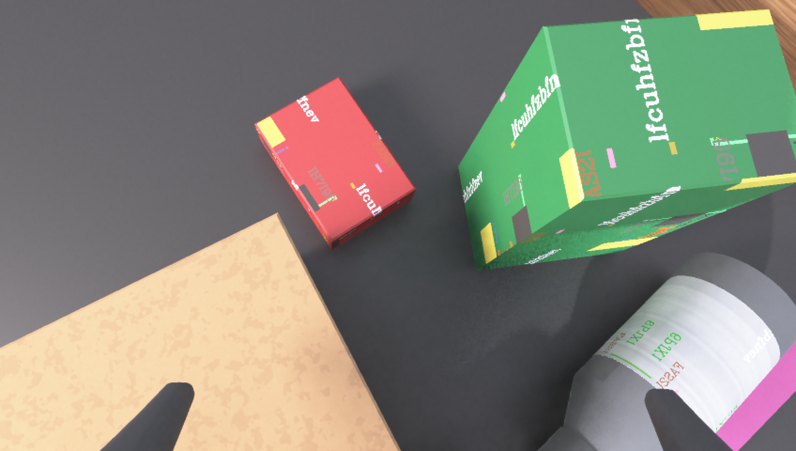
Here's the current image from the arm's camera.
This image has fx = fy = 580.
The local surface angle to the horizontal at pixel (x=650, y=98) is 0 deg.
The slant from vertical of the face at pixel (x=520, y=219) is 0 deg.
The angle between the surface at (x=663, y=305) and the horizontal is 68 deg.
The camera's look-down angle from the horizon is 76 deg.
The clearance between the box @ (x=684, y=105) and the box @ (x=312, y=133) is 1.0 inches.
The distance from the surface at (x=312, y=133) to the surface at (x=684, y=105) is 5.7 inches.
